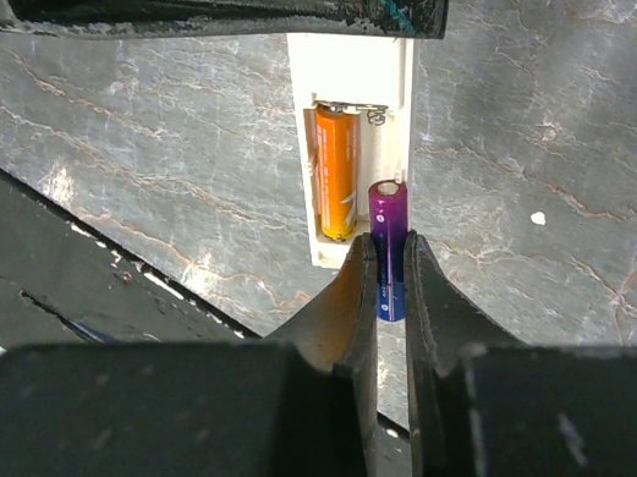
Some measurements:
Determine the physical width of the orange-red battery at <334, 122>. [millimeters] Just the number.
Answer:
10
